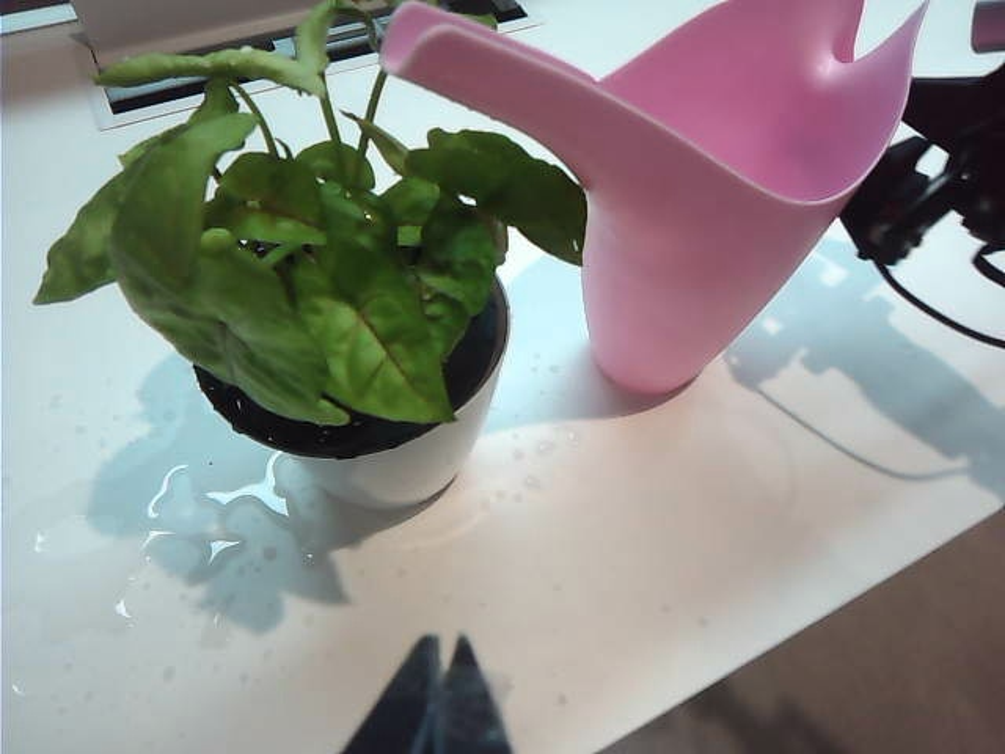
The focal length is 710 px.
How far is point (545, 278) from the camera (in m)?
0.51
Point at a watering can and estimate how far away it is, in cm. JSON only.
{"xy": [773, 153], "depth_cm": 37.7}
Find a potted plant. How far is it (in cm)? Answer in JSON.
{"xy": [333, 310], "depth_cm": 22.0}
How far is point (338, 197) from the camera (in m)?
0.24
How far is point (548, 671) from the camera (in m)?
0.37
